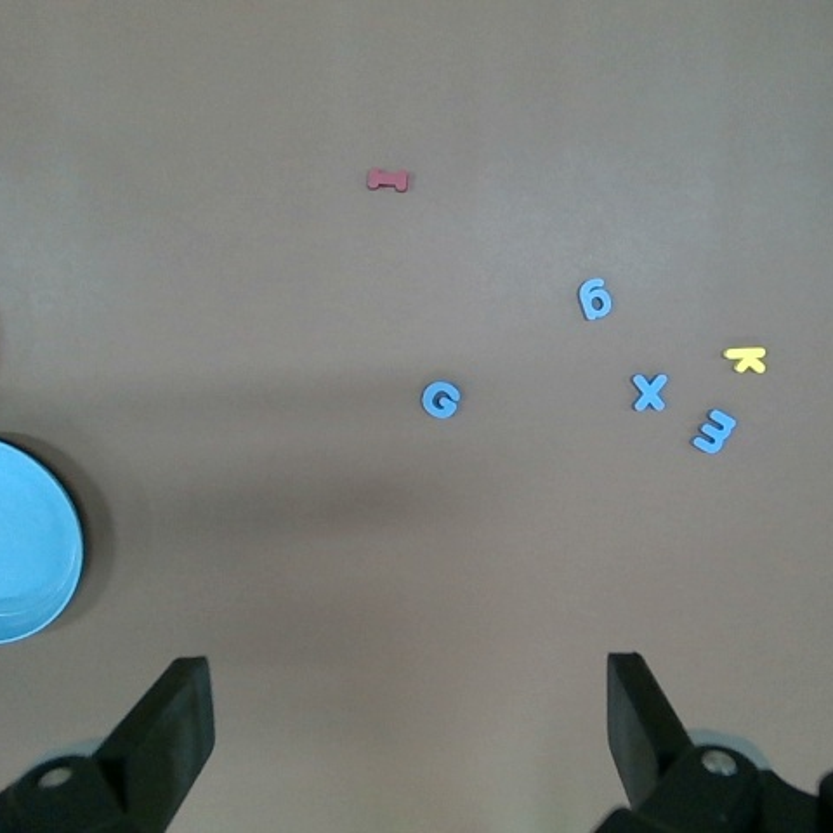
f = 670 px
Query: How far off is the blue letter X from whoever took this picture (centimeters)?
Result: 58.6
